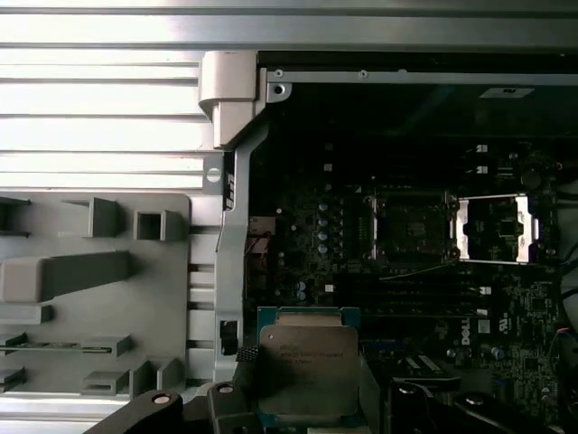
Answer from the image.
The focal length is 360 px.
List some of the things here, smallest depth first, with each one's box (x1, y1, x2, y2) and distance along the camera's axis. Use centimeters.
- black computer motherboard: [246, 133, 564, 423]; 34.9 cm
- gray plastic tray: [0, 192, 190, 395]; 37.0 cm

